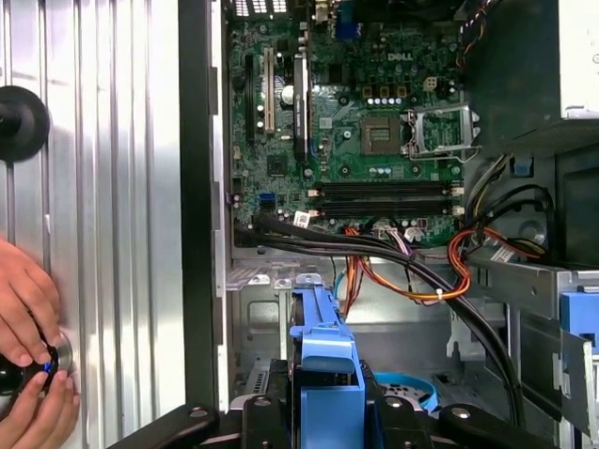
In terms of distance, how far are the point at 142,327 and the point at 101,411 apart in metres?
0.108

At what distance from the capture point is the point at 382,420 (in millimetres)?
99

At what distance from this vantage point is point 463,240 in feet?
1.247

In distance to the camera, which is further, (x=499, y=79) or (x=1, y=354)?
(x=1, y=354)

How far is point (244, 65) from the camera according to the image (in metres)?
0.395

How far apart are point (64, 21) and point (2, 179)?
7.55 inches

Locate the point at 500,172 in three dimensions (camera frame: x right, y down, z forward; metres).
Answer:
(0.205, -0.053, 0.378)

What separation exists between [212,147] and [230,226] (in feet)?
0.515

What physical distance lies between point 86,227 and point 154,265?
88 mm

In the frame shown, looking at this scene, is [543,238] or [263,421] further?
[543,238]

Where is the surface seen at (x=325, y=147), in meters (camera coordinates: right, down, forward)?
(0.028, -0.081, 0.396)

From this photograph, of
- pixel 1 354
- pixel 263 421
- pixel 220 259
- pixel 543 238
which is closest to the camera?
pixel 263 421

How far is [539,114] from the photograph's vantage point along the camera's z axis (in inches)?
10.92

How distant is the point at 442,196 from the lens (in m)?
0.390

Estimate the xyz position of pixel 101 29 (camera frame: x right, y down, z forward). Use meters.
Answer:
(-0.223, -0.219, 0.415)

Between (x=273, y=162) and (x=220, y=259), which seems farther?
(x=273, y=162)

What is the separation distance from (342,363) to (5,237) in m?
0.453

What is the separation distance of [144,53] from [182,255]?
11.53 inches

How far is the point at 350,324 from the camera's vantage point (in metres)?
0.412

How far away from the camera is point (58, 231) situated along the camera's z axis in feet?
1.357

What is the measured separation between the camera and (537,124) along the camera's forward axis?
0.920 ft

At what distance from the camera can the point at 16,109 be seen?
0.402 metres

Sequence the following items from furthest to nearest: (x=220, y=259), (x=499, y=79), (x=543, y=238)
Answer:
(x=543, y=238), (x=499, y=79), (x=220, y=259)
